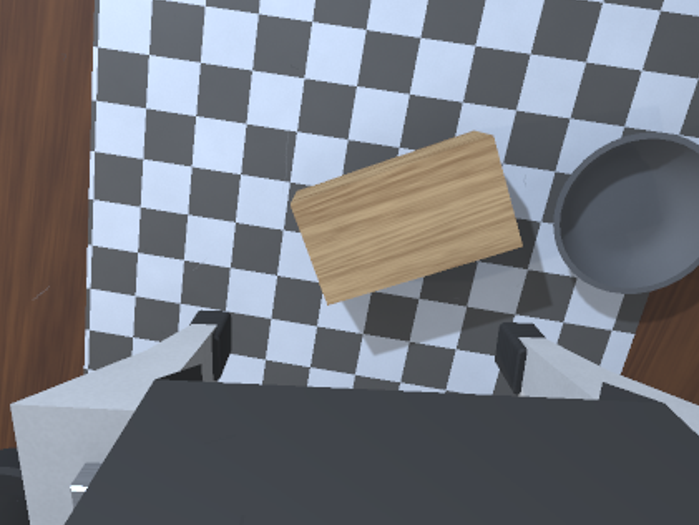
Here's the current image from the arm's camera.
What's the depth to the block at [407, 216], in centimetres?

It's about 22.9 cm away.

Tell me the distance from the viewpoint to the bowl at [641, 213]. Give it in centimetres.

About 26.2 cm.

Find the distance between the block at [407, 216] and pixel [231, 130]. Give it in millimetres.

Straight line: 101 mm.

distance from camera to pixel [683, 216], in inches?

Approximately 10.2 in.

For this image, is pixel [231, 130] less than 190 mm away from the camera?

nope

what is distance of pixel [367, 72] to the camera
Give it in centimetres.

About 24.1 cm.

